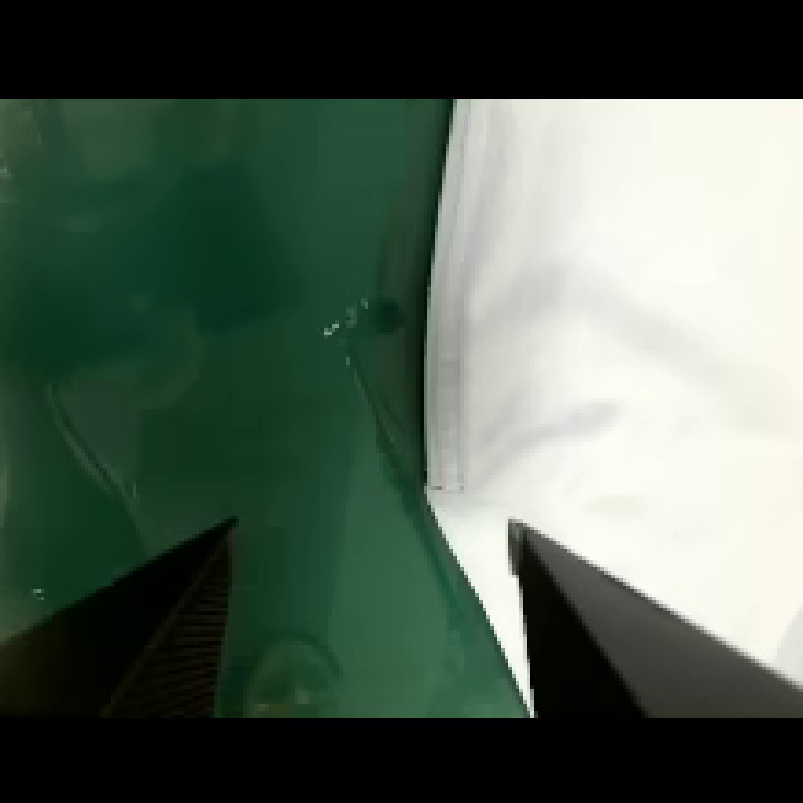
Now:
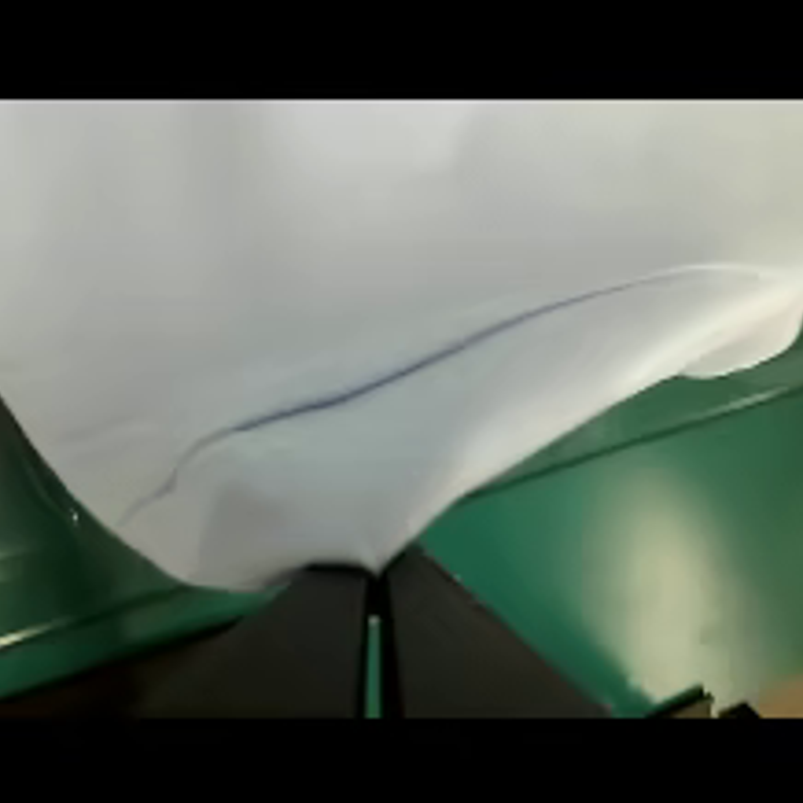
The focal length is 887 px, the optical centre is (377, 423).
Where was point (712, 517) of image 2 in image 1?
out of view
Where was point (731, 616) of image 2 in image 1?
out of view
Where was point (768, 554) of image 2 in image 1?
out of view
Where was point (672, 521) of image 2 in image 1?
out of view
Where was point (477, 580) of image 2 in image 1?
out of view
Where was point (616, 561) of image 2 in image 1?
out of view
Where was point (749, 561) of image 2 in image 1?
out of view
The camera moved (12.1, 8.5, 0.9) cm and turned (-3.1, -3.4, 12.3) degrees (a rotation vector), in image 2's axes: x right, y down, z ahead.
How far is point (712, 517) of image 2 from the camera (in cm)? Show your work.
Same point in image 1: out of view, so can't triangulate
Depth by eye ≈ 41.7 cm
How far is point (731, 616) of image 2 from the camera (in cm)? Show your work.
Same point in image 1: out of view, so can't triangulate
Depth by eye ≈ 44.5 cm
